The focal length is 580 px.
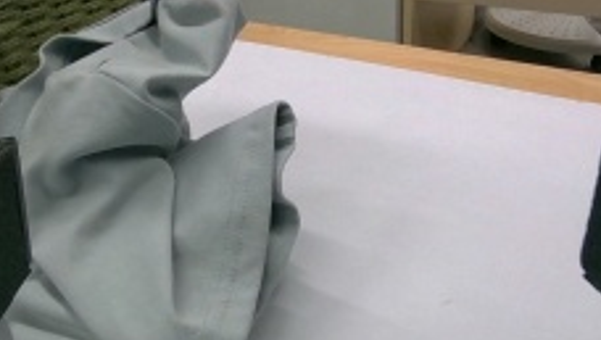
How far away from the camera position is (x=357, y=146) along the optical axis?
1.204ft

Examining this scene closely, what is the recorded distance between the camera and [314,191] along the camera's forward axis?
1.079ft

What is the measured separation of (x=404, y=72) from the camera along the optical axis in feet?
1.502

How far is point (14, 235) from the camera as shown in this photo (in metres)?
0.084

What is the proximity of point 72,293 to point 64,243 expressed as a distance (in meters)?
0.019

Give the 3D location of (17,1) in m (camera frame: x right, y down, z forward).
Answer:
(-0.212, -0.126, 0.401)

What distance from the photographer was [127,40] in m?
0.238

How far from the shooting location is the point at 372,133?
381 millimetres

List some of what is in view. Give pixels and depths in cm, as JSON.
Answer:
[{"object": "crumpled pale grey T-shirt", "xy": [130, 185], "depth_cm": 22.4}]

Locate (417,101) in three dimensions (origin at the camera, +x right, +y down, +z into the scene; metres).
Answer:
(0.083, -0.050, 0.416)

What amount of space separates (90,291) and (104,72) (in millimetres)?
83

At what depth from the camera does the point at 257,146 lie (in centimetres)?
22.7

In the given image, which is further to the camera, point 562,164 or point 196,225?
point 562,164

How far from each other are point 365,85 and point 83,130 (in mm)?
271

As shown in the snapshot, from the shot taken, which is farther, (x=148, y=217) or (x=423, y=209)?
(x=423, y=209)

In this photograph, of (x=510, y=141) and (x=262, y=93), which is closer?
(x=510, y=141)

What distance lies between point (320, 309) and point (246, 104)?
206 millimetres

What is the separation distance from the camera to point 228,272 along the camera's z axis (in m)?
0.216
